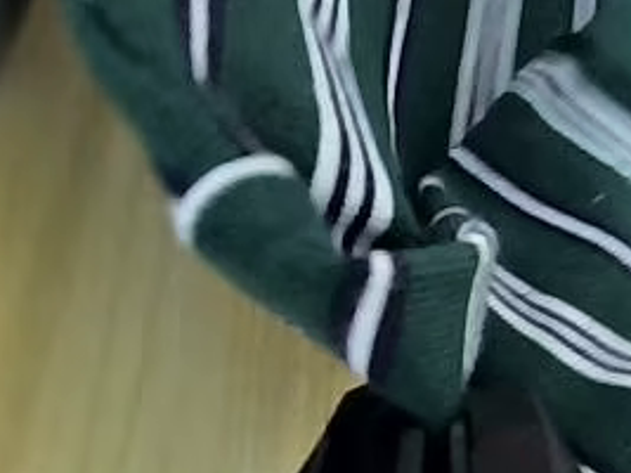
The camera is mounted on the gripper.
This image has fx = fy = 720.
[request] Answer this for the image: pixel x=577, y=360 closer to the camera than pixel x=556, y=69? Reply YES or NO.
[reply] YES.
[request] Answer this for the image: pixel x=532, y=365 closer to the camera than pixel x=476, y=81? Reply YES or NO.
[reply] YES.
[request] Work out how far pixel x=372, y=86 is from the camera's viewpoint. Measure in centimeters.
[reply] Approx. 14.3cm.
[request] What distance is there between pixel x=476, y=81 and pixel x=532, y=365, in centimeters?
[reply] Approx. 6.5cm.
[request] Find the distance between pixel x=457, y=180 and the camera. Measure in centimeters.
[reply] Approx. 14.1cm.
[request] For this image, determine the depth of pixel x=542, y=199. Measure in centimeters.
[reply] Approx. 13.8cm.
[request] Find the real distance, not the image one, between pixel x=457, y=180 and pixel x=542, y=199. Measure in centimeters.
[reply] Approx. 1.7cm.
